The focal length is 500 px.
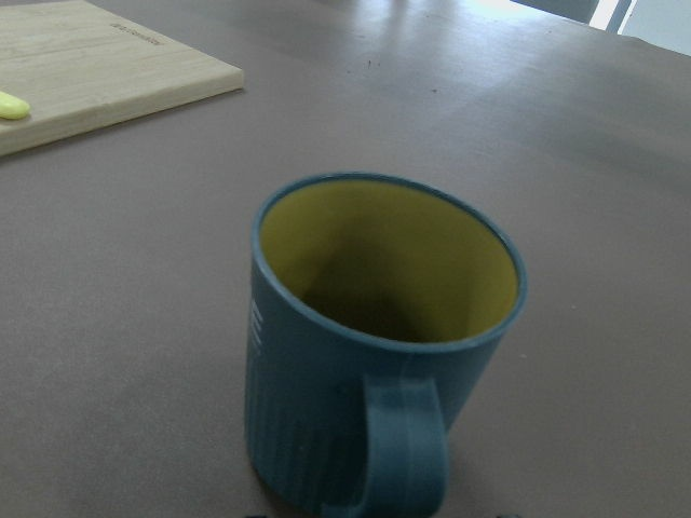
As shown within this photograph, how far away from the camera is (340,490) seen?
0.15m

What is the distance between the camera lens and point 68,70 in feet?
1.29

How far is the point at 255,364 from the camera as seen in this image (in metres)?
0.15

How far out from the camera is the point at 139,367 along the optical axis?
0.691 ft

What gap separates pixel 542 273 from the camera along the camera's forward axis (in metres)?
0.32

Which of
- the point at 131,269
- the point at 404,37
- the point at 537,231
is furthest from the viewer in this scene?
the point at 404,37

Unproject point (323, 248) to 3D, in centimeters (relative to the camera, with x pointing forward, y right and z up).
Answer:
(18.5, -0.8, 0.5)

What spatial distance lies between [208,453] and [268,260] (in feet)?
0.27

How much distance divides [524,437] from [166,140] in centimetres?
30.3

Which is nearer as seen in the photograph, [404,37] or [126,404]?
[126,404]

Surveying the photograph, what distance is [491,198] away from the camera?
38.6cm

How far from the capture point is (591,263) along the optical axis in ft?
1.11

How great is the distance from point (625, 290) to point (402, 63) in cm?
41.8

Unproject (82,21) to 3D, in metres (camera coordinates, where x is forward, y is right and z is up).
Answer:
(0.489, -0.258, 0.236)

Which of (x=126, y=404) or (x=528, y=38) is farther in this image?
(x=528, y=38)

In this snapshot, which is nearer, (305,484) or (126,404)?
(305,484)

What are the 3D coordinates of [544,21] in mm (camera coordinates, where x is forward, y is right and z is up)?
(1050, 416, 505)

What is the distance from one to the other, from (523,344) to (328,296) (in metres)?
0.12

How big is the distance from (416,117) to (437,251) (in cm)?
34.4

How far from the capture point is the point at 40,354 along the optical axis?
20.7 centimetres

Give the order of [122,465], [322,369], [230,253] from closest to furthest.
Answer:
1. [322,369]
2. [122,465]
3. [230,253]

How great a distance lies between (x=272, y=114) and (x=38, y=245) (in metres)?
0.23

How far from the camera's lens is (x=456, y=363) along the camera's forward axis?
12.0 cm
